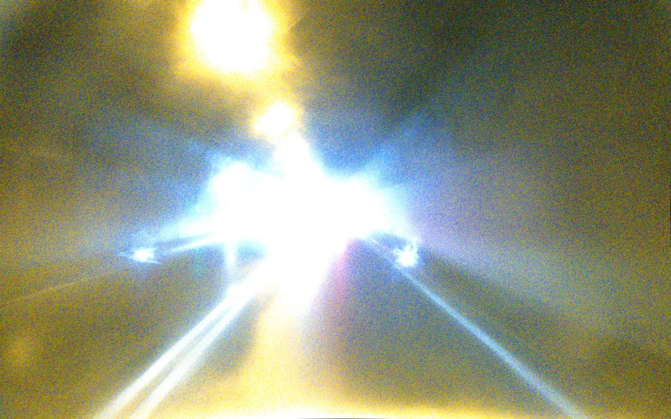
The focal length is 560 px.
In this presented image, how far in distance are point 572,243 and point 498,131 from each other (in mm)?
4103

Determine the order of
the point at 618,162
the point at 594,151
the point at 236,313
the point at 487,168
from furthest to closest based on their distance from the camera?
the point at 487,168 → the point at 236,313 → the point at 594,151 → the point at 618,162

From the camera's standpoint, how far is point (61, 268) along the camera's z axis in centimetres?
1369

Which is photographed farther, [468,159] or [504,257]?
[468,159]

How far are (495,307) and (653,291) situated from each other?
8.07ft

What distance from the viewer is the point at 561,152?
8781mm

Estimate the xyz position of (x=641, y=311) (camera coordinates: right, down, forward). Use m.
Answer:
(3.36, 1.12, 6.31)

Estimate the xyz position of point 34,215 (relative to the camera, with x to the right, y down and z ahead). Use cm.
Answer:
(-704, 20, 1298)

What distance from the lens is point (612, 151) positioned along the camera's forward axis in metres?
7.24

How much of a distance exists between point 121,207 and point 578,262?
49.2ft

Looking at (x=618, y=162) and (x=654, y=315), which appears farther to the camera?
(x=618, y=162)

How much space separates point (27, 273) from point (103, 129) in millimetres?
5624

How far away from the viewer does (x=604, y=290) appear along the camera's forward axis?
7.19m

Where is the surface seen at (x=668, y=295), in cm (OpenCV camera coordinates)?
(338, 88, 582)

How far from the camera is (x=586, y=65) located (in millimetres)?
7564

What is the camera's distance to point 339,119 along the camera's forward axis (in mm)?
25218

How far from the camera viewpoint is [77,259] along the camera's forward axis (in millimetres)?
15116

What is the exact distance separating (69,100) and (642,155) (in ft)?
42.3

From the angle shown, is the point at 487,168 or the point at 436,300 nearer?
the point at 436,300

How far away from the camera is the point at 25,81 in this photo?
474 inches

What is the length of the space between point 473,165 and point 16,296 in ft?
32.8

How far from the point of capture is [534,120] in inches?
384

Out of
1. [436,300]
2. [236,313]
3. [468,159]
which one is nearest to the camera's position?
[236,313]
